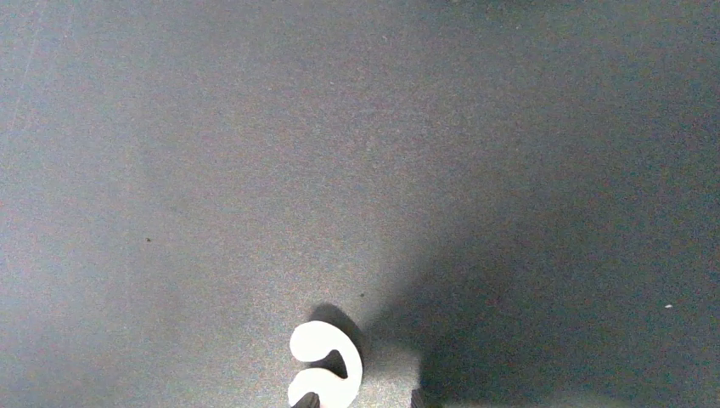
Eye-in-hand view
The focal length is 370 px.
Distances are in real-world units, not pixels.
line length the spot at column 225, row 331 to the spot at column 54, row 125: 0.133 m
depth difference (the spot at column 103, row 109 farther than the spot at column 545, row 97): 0.065 m
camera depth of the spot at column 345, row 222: 0.119 m
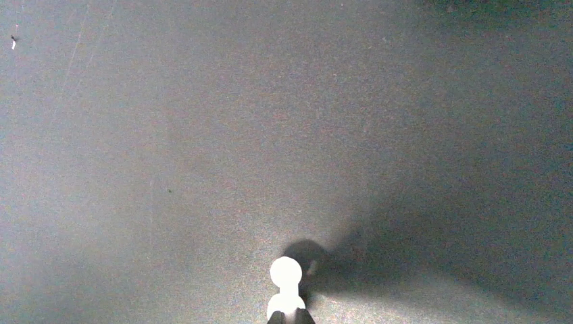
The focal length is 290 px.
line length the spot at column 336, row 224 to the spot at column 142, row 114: 0.119 m
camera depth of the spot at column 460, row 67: 0.097 m
